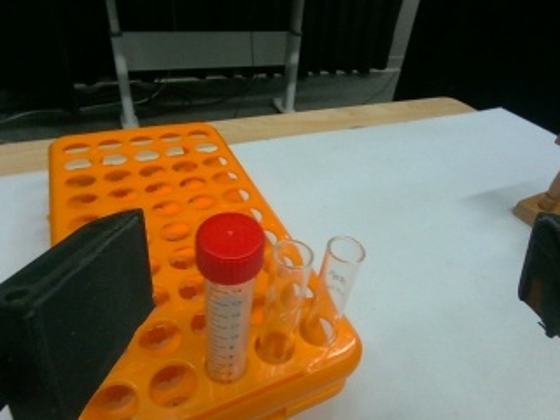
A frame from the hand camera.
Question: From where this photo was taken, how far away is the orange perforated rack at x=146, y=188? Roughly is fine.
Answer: 25 centimeters

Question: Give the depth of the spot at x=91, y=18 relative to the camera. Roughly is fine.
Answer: 174 centimeters

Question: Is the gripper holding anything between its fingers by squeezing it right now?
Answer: No, it isn't.

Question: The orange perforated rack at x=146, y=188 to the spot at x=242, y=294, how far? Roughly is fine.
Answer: 16 centimeters

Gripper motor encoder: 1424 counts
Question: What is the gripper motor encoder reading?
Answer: 1424 counts

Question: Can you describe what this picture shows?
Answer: Two dark gripper fingers reach over a white-topped table, where a rack with rows of holes holds a capped tube and two open clear tubes.

